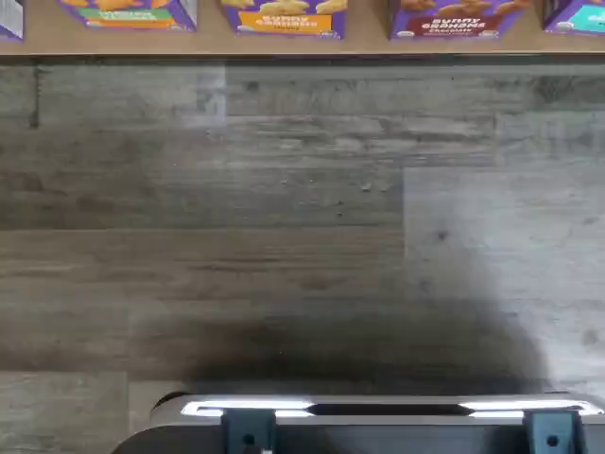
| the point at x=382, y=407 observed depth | 531 millimetres |
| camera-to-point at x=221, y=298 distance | 798 millimetres |
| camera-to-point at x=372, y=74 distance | 792 millimetres |
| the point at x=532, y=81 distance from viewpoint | 786 millimetres |
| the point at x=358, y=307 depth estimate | 794 millimetres |
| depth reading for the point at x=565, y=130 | 785 millimetres |
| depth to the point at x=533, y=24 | 711 millimetres |
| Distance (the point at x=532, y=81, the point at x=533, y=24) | 95 millimetres |
